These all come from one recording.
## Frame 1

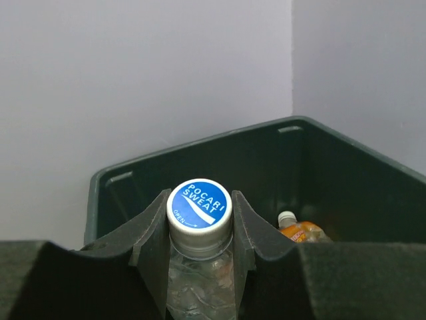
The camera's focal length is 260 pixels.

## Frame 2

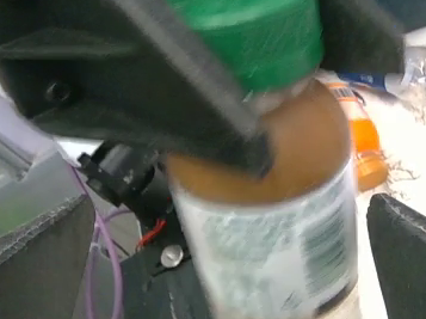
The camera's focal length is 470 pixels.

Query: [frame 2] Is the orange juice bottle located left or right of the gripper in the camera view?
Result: right
